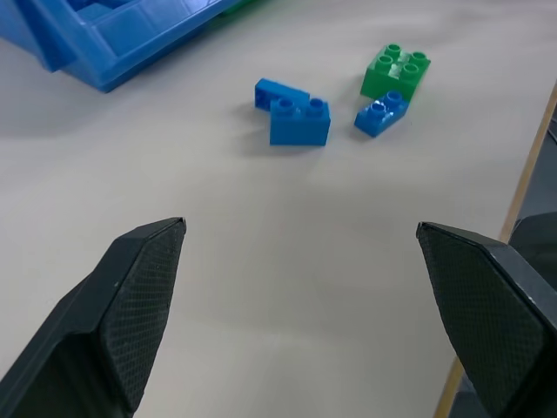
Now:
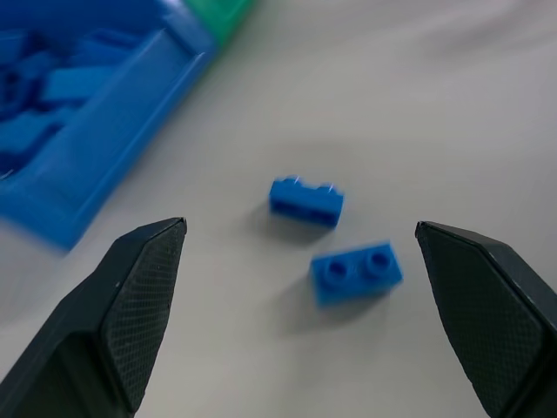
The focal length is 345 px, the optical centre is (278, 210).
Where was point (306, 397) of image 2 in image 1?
[262, 193]
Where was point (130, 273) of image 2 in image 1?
on the gripper
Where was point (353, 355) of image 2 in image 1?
[303, 176]
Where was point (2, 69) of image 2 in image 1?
out of view
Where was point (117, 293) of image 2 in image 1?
on the gripper
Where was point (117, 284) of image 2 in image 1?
on the gripper
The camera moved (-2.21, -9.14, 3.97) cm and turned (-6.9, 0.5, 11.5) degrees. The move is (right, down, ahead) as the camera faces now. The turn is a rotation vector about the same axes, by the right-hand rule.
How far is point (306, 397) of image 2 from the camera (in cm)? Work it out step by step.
In image 1: (262, 193)
Lens distortion: small
Without the rotation = (262, 193) rotated by (6.9, -0.5, -11.5) degrees = (251, 155)
Disparity in y = 155 - 397 = -242 px
Pixels from centre = 155 - 210 = -55 px
Depth = (focal length × move down - pixels from centre × move ahead) / disparity = (345 × (-9.14) - (-55) × 3.97) / (-242) = (-3153.3 - (-218.35)) / (-242) = -2934.95 / (-242) = 12.1 cm
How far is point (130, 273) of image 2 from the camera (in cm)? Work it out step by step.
In image 1: it moves with the camera, so can't triangulate
Estimated depth ≈ 6.6 cm
